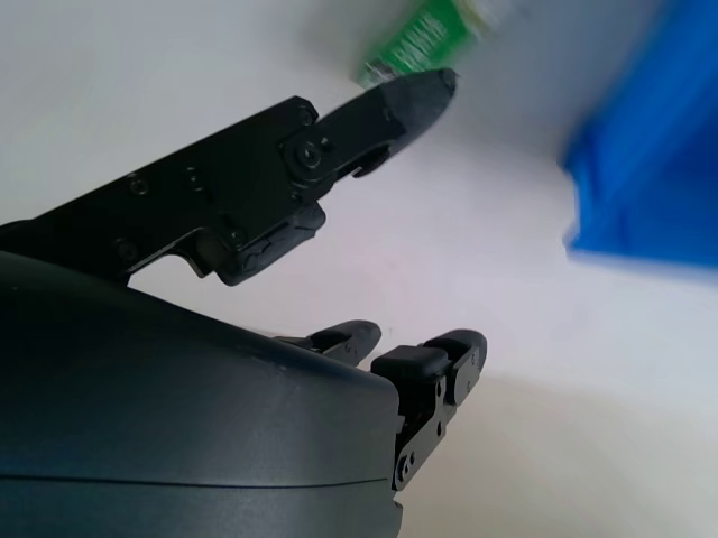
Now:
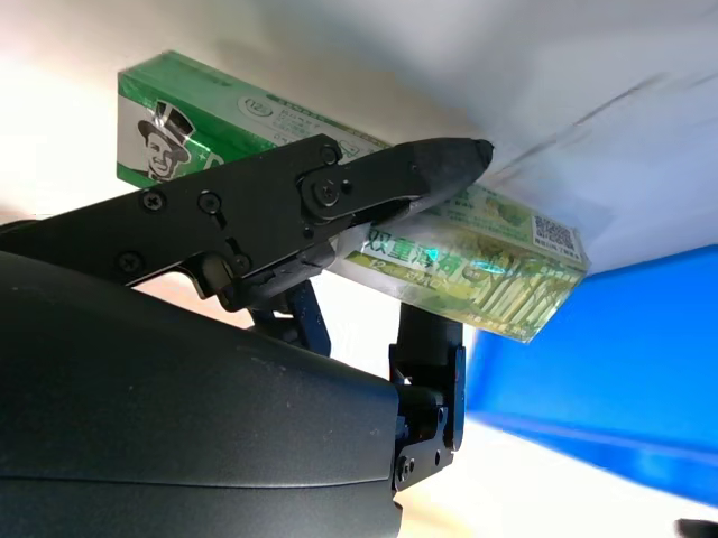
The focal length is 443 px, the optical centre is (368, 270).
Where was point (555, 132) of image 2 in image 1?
out of view
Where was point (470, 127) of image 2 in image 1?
out of view
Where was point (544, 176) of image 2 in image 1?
out of view
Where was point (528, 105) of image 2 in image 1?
out of view
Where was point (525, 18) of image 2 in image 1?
out of view
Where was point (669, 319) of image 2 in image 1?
out of view
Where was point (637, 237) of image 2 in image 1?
out of view
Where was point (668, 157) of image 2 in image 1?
out of view
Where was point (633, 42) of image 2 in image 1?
out of view
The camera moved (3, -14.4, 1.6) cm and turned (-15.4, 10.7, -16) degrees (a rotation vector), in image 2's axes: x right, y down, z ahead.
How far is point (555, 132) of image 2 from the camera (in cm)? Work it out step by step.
Match in image 1: out of view, so can't triangulate
Estimated depth ≈ 13.0 cm
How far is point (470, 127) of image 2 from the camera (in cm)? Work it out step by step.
Match in image 1: out of view, so can't triangulate
Estimated depth ≈ 13.6 cm
